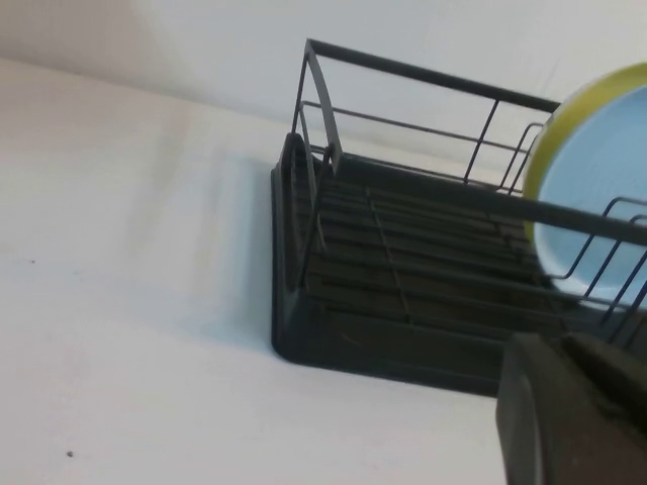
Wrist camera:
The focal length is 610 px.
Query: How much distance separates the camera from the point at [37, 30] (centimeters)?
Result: ~66.9 cm
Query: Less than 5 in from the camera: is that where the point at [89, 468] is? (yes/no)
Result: no
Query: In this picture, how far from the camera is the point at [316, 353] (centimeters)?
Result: ~38.2 cm
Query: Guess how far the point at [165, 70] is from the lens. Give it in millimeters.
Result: ~691 mm
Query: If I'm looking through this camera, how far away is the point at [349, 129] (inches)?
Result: ~29.6 in
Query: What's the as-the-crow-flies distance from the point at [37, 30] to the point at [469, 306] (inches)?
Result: ~21.7 in
